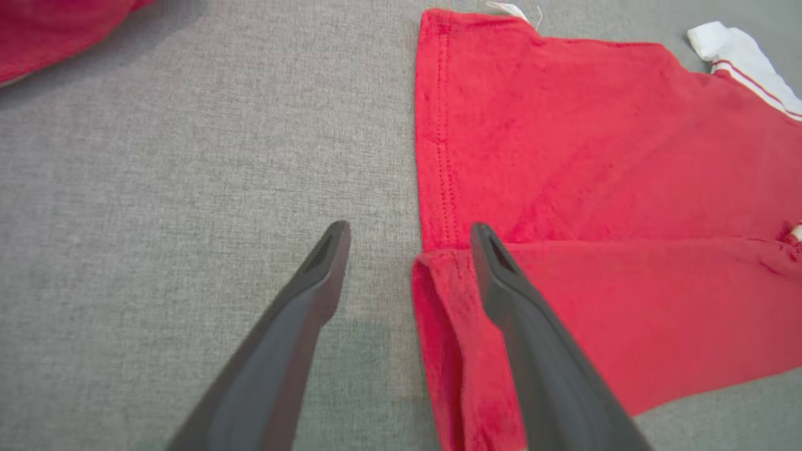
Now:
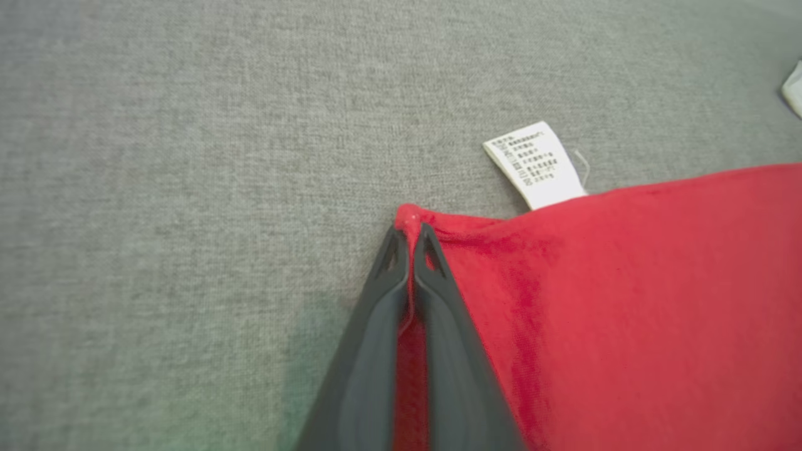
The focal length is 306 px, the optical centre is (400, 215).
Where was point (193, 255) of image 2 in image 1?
[346, 17]
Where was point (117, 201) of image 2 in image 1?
out of view
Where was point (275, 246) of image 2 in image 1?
[381, 22]
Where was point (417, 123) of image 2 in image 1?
out of view
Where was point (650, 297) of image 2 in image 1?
[561, 84]
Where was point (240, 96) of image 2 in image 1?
out of view
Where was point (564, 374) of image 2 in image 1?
[510, 98]
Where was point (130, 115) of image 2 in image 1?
out of view
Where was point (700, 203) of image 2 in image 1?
[600, 57]
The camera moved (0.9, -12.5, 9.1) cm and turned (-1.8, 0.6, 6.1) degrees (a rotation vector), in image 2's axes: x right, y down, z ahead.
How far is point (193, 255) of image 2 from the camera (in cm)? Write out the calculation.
Same point in image 1: (346, 17)
Lens distortion: small
Corrected for the turn = (346, 17) rotated by (1.8, -0.6, -6.1) degrees = (320, 10)
Shift in y = 10 - 255 = -245 px
Pixels from centre = 10 - 215 = -205 px
Depth = (focal length * move down - pixels from centre * move ahead) / shift = (306 * (-12.5) - (-205) * 9.1) / (-245) = (-3825 - (-1865.5)) / (-245) = -1959.5 / (-245) = 8.0 cm
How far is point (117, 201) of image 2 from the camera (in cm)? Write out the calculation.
Same point in image 1: out of view, so can't triangulate
Depth by eye: about 7.8 cm
